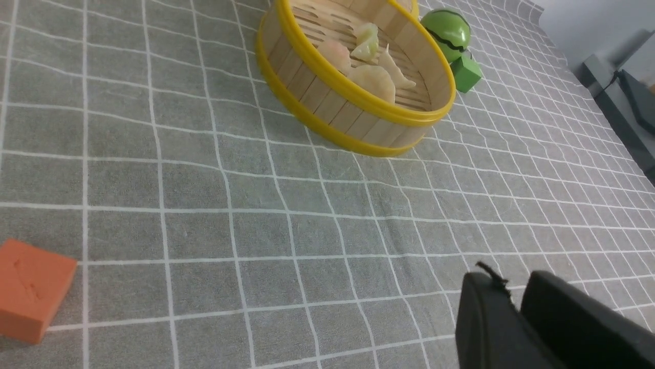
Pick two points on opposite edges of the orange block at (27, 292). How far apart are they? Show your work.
Real span ≈ 4.7 cm
Opposite edges: (14, 338), (40, 249)
Span in the image = √((40 − 14)² + (338 − 249)²) = 93 px
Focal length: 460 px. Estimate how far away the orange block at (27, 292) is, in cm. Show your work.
Depth = focal length × real span / span in the image = 460 × 4.7 / 93 = 23.2 cm
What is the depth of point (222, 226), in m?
0.348
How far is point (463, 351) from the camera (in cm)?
11.0
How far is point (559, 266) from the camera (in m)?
0.579
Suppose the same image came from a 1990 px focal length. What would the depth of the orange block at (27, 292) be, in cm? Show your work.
Depth = focal length × real span / span in the image = 1990 × 4.7 / 93 = 100.6 cm
